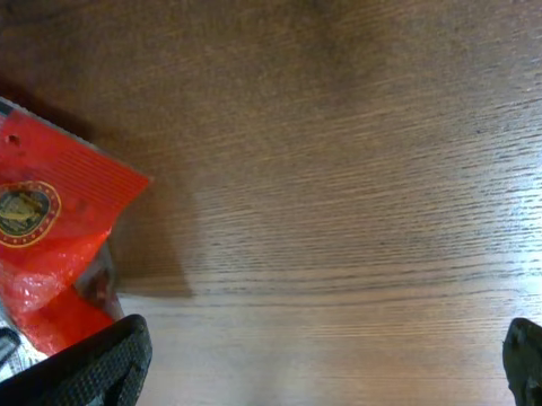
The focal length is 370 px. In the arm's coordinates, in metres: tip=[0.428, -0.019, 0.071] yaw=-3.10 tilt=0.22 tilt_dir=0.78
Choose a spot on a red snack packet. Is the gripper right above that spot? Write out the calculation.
Red snack packet: at (51, 191)
Where the gripper would land: (355, 185)
Gap right in the picture ~ -0.121 m
Gap up in the picture ~ 0.005 m
Picture right, in the arm's axes = (cos(yaw), sin(yaw)) = (cos(-3.10), sin(-3.10)) = (-0.999, -0.042)
Picture up, in the arm's axes = (-sin(yaw), cos(yaw)) = (0.042, -0.999)
Move = gap right * picture right + gap up * picture up = -0.121 * (-0.999, -0.042) + 0.005 * (0.042, -0.999) = (0.121, 0.000) m
New position = tip + move = (0.428, -0.019) + (0.121, 0.000) = (0.549, -0.019) m
Length of the move = sqrt(0.121**2 + 0.000**2) = 0.121 m
Lined up (within 0.02 m)? 0.121 >= 0.02, so no
